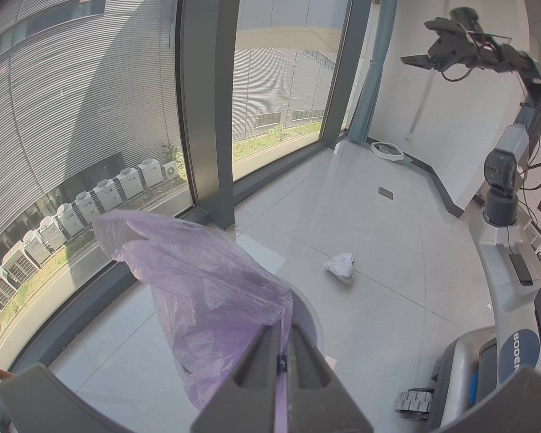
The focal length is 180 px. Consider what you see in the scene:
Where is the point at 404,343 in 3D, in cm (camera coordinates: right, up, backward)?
(43.0, -39.8, -38.4)

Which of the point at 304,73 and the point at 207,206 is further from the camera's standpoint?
the point at 304,73

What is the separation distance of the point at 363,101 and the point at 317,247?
199.7 centimetres

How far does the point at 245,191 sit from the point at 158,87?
0.550 metres

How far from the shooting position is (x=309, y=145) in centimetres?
146.1

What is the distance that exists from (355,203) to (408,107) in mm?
1925

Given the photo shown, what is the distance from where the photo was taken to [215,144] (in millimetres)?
463

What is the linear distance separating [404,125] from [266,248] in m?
2.449

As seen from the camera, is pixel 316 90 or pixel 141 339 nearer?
pixel 141 339

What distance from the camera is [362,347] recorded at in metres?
0.386

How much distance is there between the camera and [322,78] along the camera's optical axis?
1.137 metres

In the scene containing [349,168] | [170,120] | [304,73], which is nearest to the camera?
[170,120]

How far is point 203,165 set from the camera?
540mm

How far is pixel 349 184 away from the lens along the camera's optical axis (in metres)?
1.107

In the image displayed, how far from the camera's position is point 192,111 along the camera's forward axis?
1.448 feet

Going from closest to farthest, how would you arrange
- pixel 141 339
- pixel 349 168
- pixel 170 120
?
pixel 141 339, pixel 170 120, pixel 349 168

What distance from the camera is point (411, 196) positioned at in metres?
1.151

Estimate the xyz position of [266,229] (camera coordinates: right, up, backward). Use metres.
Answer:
(-0.018, -0.051, -0.711)

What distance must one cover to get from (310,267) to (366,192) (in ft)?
2.462

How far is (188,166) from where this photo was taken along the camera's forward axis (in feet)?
1.917

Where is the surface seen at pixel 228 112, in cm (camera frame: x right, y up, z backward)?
(-11.6, 28.6, -44.2)

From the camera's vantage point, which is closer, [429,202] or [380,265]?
[380,265]

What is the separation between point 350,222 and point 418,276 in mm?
403
